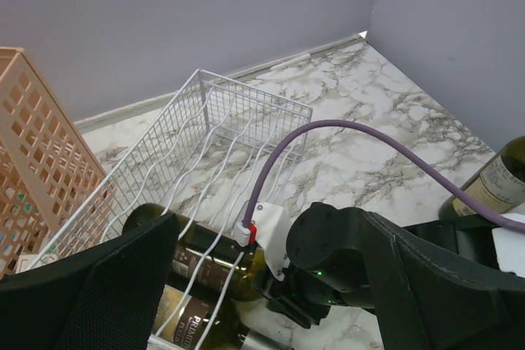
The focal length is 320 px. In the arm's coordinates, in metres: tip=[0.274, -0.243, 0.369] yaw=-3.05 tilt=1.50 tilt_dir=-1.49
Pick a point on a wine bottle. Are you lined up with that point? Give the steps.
Wine bottle: pixel (230, 335)
Where the gripper would land, going straight down: (251, 333)
Offset right in the picture ≈ -0.026 m
Offset up in the picture ≈ -0.003 m
Picture right, in the arm's axes = (cos(yaw), sin(yaw)) = (cos(-3.05), sin(-3.05)) = (-0.996, -0.091)
Picture up, in the arm's axes = (-sin(yaw), cos(yaw)) = (0.091, -0.996)
Move = offset right × picture right + offset up × picture up = -0.026 × (-0.996, -0.091) + (-0.003) × (0.091, -0.996) = (0.026, 0.005) m
Goal = tip + move = (0.274, -0.243) + (0.026, 0.005) = (0.300, -0.238) m
Distance to move = √(0.026² + 0.005²) = 0.026 m
Lined up (within 0.02 m)? 0.026 ≥ 0.02, so no
